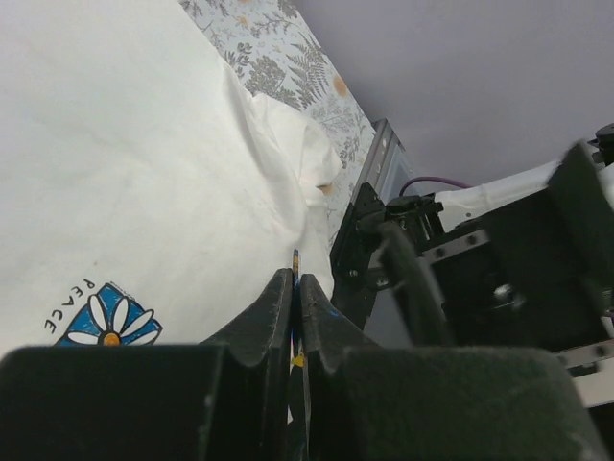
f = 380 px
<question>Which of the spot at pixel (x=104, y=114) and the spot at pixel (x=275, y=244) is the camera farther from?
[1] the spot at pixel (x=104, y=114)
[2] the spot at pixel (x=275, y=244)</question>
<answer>[2] the spot at pixel (x=275, y=244)</answer>
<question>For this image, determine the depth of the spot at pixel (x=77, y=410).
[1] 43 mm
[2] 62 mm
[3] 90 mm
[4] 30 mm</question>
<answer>[4] 30 mm</answer>
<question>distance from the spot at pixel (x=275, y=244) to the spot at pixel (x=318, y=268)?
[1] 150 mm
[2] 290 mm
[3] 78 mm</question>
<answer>[3] 78 mm</answer>
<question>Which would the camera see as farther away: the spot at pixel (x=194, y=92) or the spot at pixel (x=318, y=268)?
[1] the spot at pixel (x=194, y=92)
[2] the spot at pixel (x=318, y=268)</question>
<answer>[2] the spot at pixel (x=318, y=268)</answer>
